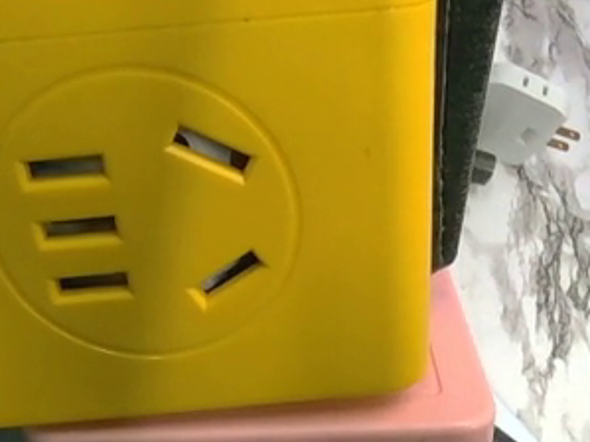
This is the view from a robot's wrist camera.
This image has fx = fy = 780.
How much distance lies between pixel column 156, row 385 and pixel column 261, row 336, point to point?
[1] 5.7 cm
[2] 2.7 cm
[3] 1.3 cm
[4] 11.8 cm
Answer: [3]
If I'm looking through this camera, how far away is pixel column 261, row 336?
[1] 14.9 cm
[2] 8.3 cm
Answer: [2]
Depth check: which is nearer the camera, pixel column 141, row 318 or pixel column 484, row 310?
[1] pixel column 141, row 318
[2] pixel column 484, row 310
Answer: [1]
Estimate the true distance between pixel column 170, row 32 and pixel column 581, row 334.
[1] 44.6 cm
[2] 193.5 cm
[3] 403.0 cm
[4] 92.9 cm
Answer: [1]
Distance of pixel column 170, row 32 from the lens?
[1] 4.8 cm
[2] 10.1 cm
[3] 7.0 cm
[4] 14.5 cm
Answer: [3]
